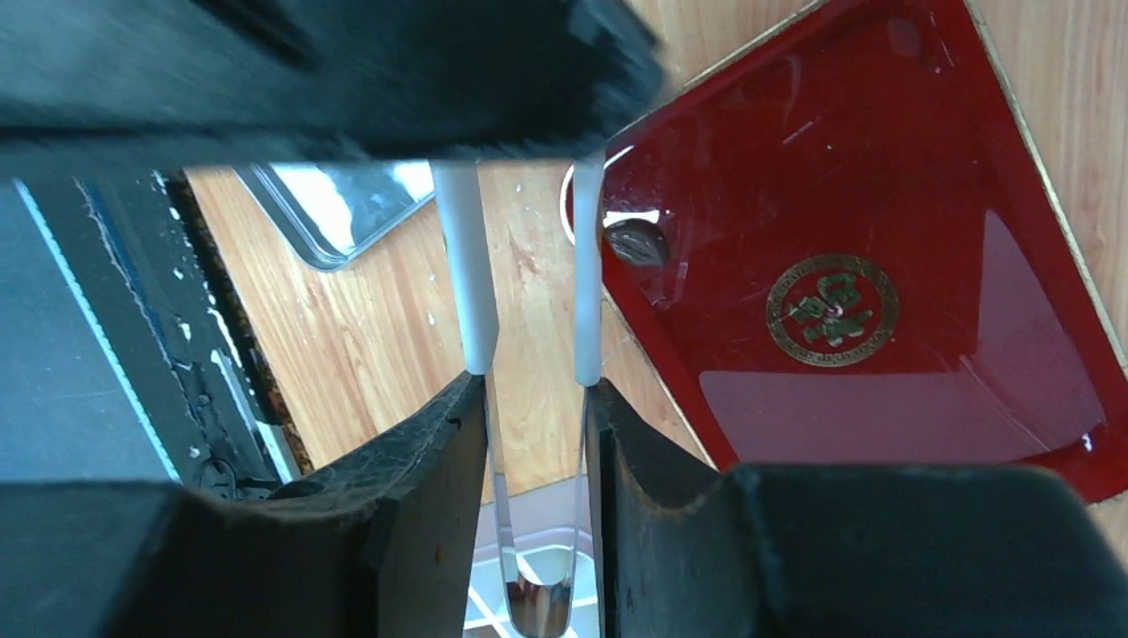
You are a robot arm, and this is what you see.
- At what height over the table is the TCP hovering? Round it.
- The tips are 14cm up.
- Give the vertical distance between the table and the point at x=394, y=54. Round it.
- Its height is 21cm.
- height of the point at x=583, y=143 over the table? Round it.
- Its height is 20cm.
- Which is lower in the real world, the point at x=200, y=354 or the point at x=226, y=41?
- It's the point at x=200, y=354.
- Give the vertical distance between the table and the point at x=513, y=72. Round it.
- Its height is 21cm.
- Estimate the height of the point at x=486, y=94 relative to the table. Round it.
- Its height is 21cm.
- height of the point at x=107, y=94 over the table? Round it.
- It's 22cm up.
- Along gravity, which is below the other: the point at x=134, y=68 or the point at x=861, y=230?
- It's the point at x=861, y=230.
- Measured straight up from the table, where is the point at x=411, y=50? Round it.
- It's 21cm up.
